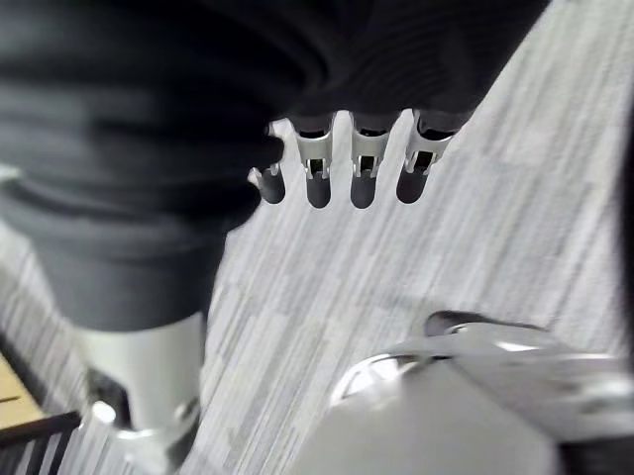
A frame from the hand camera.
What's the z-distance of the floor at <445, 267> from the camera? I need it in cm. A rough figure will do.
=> 58 centimetres
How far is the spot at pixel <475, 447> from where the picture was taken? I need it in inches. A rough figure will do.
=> 6 inches
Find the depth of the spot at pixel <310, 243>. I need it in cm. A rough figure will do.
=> 66 centimetres
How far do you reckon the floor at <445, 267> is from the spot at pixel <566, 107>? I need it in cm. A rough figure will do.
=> 36 centimetres
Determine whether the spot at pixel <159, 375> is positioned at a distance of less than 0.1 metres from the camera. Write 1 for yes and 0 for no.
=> 1
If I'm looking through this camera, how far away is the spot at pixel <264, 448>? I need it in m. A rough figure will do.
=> 0.64 metres
